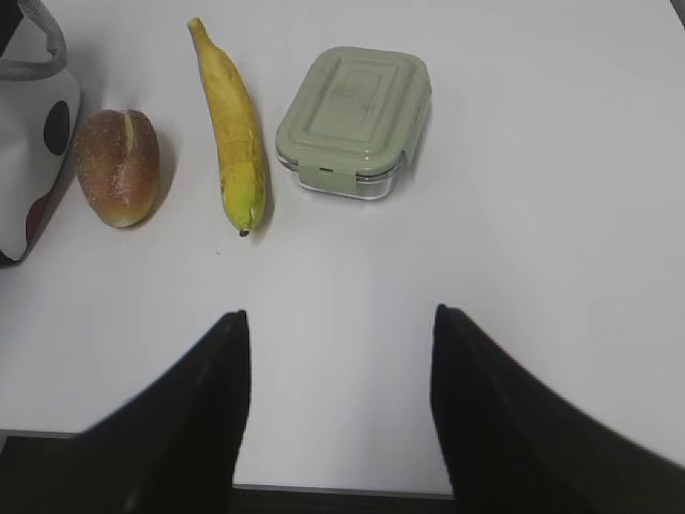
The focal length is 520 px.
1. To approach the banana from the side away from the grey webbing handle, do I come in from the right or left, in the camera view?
right
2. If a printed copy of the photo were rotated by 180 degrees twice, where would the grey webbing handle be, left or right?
left
